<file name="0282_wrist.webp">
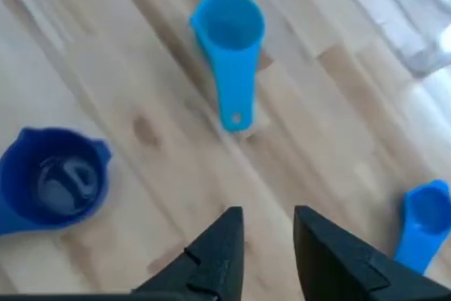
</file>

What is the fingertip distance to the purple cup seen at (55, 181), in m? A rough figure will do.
Roughly 0.24m
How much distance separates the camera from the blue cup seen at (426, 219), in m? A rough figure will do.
Roughly 0.35m
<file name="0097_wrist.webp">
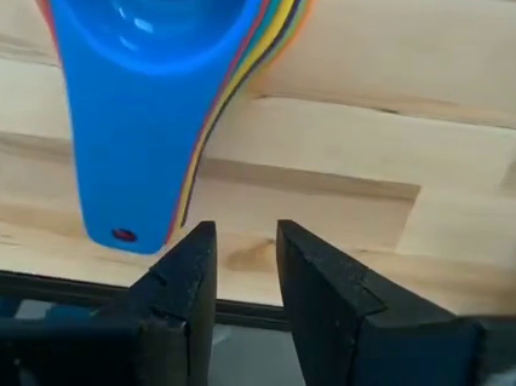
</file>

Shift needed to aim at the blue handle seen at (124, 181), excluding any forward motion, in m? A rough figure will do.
Left 0.04m / up 0.01m
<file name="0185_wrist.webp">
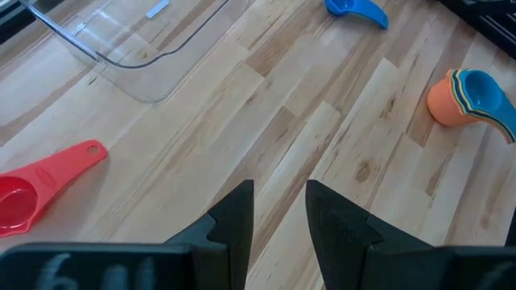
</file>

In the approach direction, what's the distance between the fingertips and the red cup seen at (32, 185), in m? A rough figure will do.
Roughly 0.14m
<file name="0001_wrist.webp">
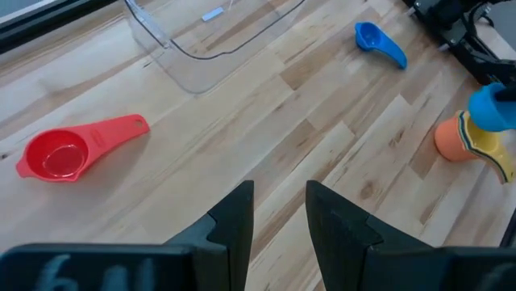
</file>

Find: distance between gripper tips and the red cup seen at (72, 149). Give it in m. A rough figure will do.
Roughly 0.31m
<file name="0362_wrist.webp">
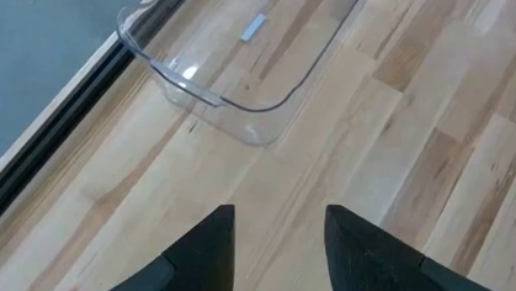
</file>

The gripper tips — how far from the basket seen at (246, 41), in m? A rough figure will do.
Roughly 0.38m
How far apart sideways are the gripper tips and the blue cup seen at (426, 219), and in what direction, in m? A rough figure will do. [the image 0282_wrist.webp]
Right 0.18m
